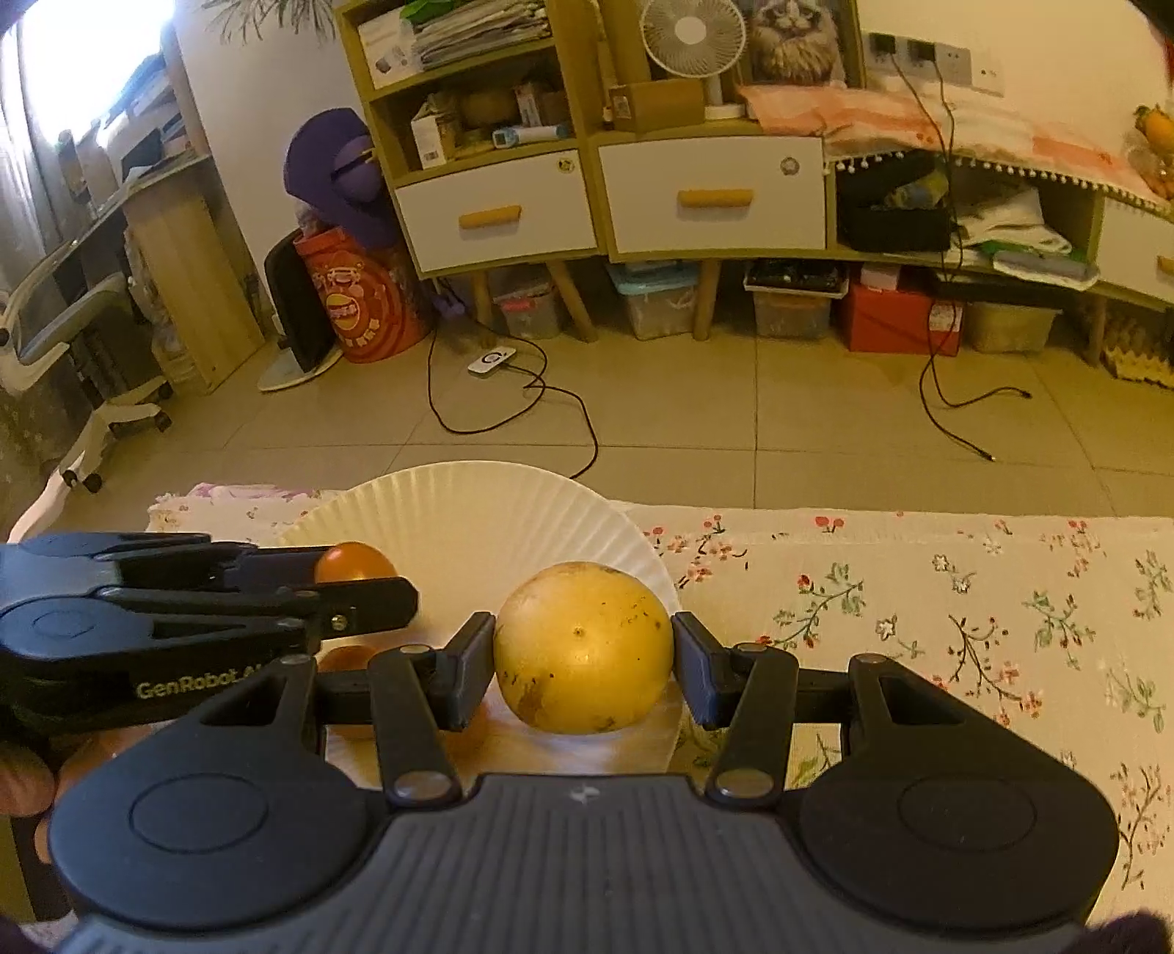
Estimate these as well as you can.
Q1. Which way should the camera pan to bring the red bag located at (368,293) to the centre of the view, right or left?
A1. left

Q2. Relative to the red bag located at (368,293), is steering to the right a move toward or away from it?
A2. away from

